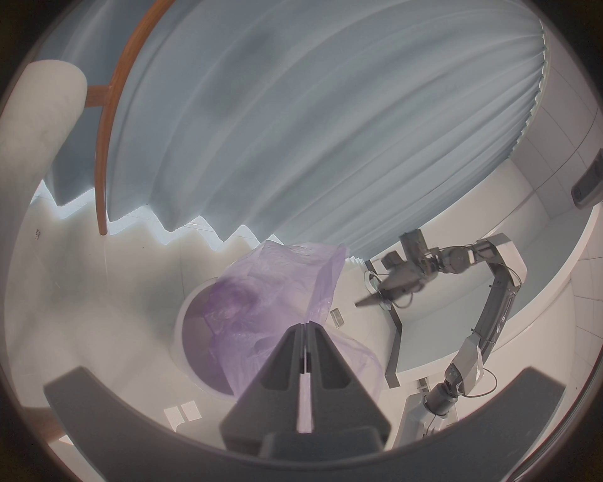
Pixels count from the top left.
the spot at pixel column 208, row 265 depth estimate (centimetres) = 55.3
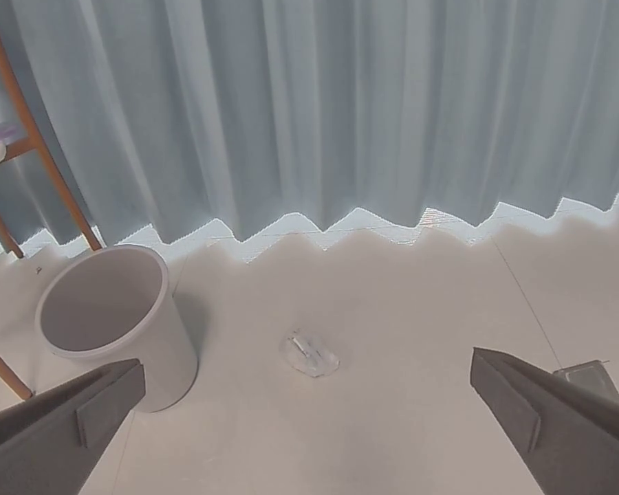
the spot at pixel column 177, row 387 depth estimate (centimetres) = 61.0
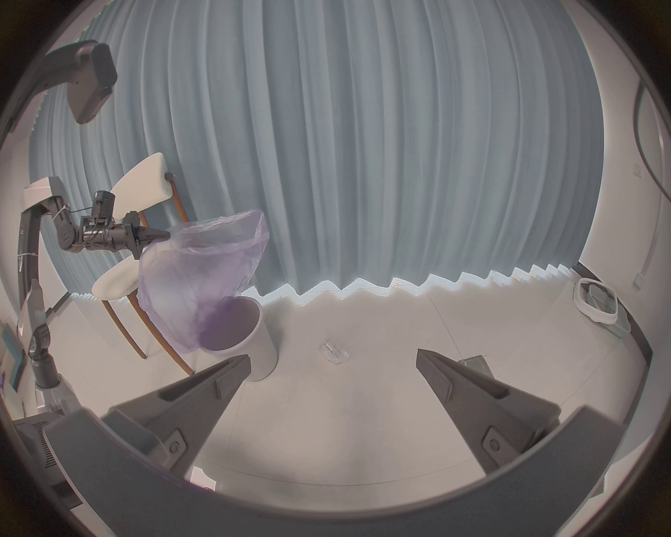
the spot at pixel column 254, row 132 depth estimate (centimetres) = 52.4
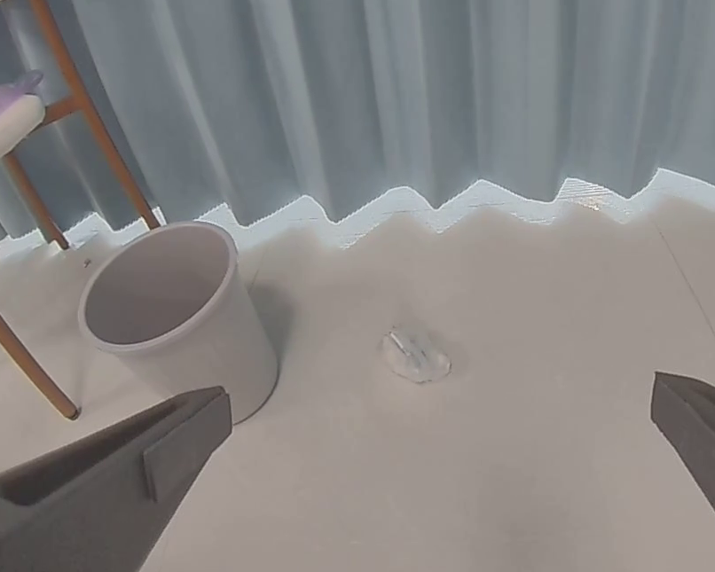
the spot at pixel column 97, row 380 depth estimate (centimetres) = 83.2
